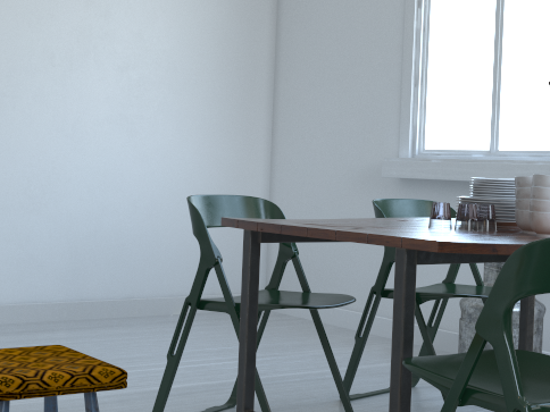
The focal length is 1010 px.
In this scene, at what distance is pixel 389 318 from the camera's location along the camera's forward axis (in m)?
6.97

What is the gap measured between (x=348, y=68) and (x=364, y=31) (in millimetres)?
299

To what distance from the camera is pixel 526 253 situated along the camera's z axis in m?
2.48

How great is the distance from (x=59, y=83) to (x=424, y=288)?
10.3 feet

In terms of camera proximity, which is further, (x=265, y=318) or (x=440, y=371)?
(x=265, y=318)

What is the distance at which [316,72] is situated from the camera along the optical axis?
7.60 m

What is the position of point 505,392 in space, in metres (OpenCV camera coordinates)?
(0.56, 0.45, 2.53)

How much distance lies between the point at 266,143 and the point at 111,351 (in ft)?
8.63

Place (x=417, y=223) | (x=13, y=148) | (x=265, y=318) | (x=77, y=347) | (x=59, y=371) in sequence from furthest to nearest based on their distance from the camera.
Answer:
1. (x=13, y=148)
2. (x=77, y=347)
3. (x=265, y=318)
4. (x=417, y=223)
5. (x=59, y=371)

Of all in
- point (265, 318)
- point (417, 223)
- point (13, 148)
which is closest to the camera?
point (417, 223)

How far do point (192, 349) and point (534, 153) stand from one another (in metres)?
2.35

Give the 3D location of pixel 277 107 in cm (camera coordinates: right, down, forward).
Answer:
(2, -78, 796)

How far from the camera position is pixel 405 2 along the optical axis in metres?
6.88

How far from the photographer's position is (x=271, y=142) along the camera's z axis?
26.3 feet

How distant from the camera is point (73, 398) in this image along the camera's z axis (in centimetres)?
469

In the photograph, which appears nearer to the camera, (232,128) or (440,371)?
(440,371)

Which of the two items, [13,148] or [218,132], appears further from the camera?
[218,132]

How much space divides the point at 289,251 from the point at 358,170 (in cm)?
277

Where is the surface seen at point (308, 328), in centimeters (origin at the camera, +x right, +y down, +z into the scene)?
(23, 86, 718)

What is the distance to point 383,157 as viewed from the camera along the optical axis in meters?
7.03

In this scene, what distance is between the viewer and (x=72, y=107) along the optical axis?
6926 millimetres

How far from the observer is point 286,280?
785cm

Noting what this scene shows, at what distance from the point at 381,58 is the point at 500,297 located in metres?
4.70
